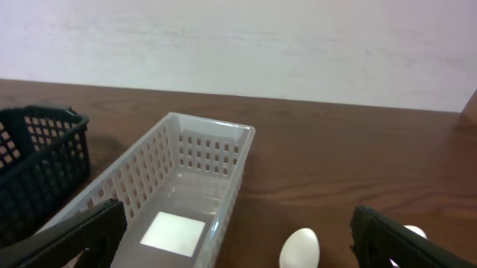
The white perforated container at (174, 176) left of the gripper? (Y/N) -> Y.
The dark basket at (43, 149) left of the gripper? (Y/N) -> Y.
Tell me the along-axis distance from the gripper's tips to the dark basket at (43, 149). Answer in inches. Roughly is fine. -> Around 6 in.
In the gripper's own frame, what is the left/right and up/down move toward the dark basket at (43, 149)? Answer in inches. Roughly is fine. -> Left by 8 in and down by 2 in.
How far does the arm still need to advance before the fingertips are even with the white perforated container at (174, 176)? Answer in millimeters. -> Around 225 mm.
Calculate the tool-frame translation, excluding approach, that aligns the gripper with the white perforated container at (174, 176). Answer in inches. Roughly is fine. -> Left by 4 in and down by 5 in.
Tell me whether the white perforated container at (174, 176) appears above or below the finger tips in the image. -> Above.
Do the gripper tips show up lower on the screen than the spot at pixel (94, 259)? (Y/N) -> N.
